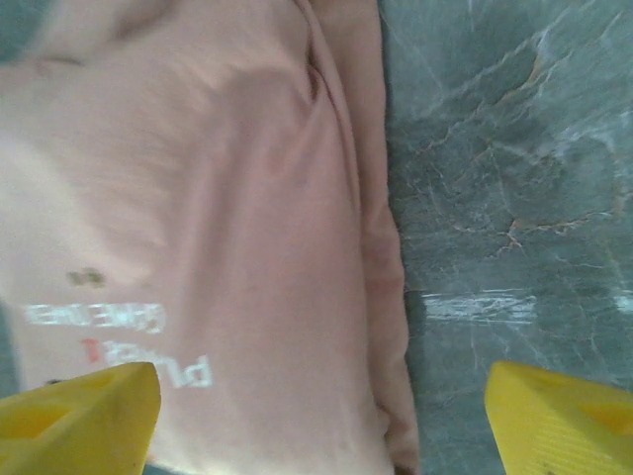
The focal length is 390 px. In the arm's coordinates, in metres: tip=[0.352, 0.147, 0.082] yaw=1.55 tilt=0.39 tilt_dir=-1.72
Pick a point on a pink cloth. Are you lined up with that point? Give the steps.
Pink cloth: pixel (287, 345)
Going straight down, the gripper lands at: (381, 270)
Offset right in the picture ≈ -0.026 m
Offset up in the picture ≈ -0.021 m
Picture right, in the arm's axes = (cos(yaw), sin(yaw)) = (cos(1.55), sin(1.55)) = (0.021, 1.000)
Picture up, in the arm's axes = (-sin(yaw), cos(yaw)) = (-1.000, 0.021)
Move = offset right × picture right + offset up × picture up = -0.026 × (0.021, 1.000) + (-0.021) × (-1.000, 0.021) = (0.020, -0.026) m
Target = tip + move = (0.352, 0.147) + (0.020, -0.026) = (0.372, 0.121) m
Length of the move = √(0.020² + (-0.026)²) = 0.033 m
Lined up (within 0.02 m)? 0.033 ≥ 0.02, so no
